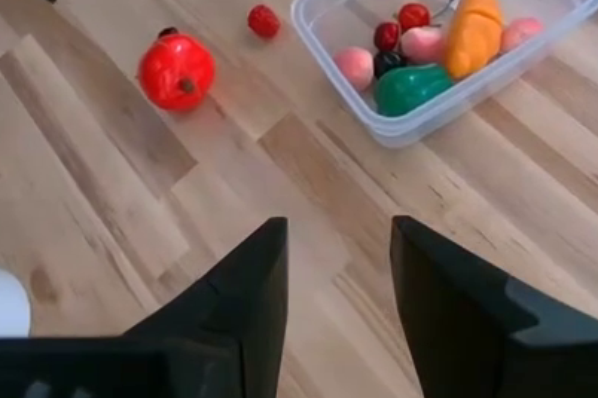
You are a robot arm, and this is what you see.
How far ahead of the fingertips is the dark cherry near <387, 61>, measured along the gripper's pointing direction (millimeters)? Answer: 267 mm.
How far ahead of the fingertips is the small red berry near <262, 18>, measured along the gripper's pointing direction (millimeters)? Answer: 320 mm.
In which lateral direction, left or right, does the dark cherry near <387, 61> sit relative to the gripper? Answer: Right.
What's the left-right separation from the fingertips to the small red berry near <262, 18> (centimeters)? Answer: 4.3 cm left.
